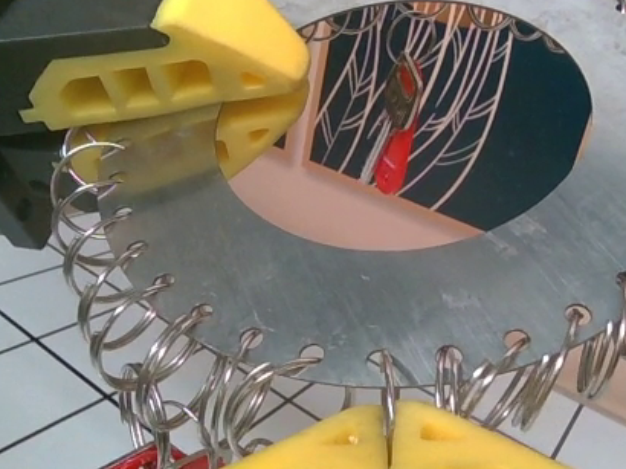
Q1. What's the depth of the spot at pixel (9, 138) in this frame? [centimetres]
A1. Approximately 15.7cm.

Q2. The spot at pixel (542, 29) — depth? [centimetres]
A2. Approximately 14.8cm.

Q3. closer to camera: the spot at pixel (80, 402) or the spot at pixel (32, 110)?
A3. The spot at pixel (32, 110).

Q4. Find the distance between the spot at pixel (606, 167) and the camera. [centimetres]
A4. Approximately 11.9cm.

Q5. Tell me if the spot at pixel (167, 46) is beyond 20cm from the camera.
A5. No.

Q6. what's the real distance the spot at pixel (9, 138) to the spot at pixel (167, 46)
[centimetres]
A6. Approximately 5.4cm.

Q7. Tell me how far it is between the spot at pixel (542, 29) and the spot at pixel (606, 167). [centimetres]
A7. Approximately 4.8cm.

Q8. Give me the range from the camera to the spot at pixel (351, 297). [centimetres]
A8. Approximately 11.1cm.

